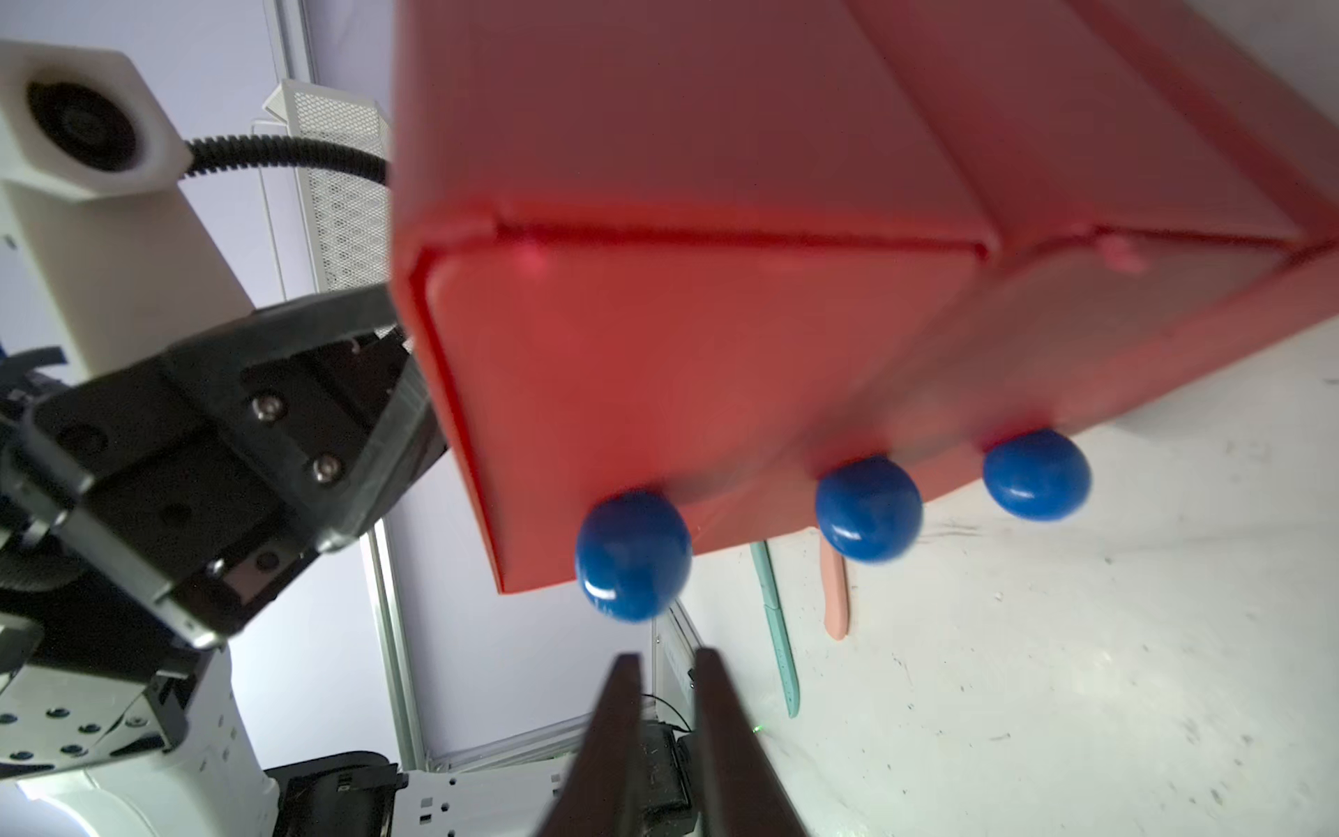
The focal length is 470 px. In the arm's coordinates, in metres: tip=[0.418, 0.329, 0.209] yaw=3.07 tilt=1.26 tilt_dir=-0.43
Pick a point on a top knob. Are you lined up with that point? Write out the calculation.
Top knob: at (633, 554)
Where the gripper would land, going straight down: (1207, 554)
Gap right in the image ≈ -0.021 m
Gap up in the image ≈ 0.016 m
Image right, in the arm's axes = (cos(yaw), sin(yaw)) = (cos(3.07), sin(3.07)) = (-0.997, 0.072)
Image up, in the arm's axes = (-sin(yaw), cos(yaw)) = (-0.072, -0.997)
Move = gap right × image right + gap up × image up = -0.021 × (-0.997, 0.072) + 0.016 × (-0.072, -0.997) = (0.020, -0.017) m
Target = tip + move = (0.418, 0.329) + (0.020, -0.017) = (0.438, 0.312) m
Distance to move = √(0.020² + (-0.017)²) = 0.026 m
Lined up (within 0.02 m)? 0.026 ≥ 0.02, so no
